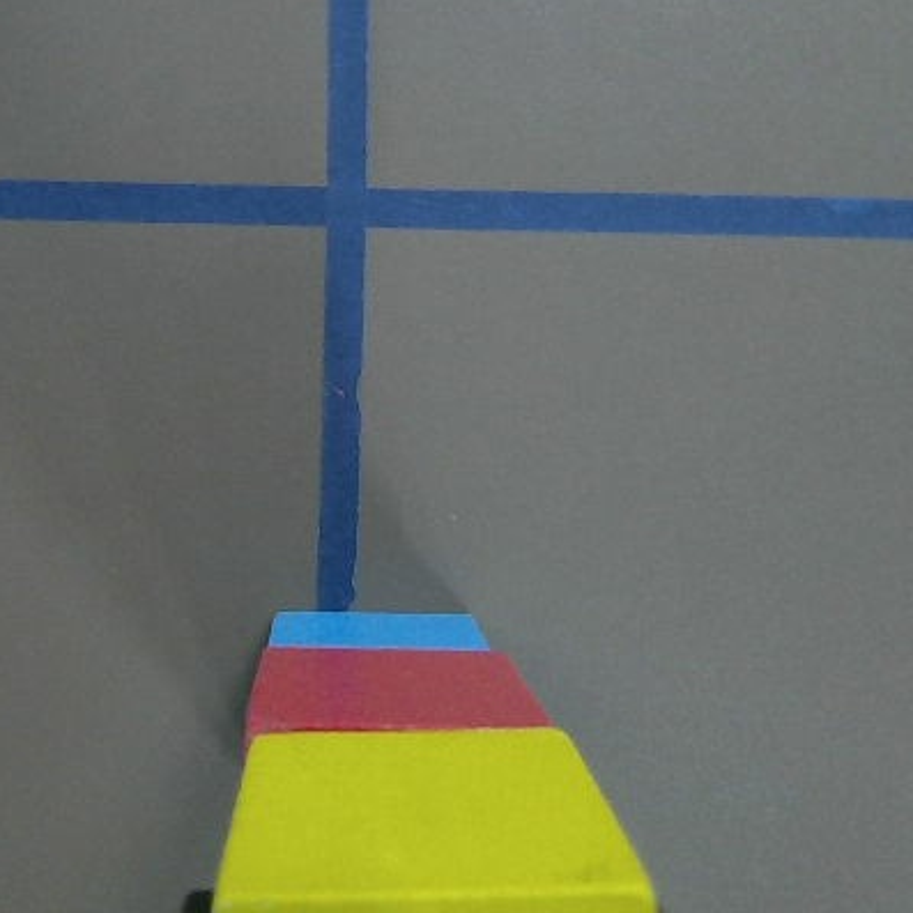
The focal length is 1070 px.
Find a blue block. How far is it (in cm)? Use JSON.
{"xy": [300, 626], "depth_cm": 25.6}
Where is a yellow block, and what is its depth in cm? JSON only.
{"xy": [477, 819], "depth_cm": 14.5}
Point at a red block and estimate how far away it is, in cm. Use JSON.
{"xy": [309, 688], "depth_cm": 20.5}
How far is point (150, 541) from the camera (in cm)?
27.0
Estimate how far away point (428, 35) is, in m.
0.269
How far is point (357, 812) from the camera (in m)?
0.147
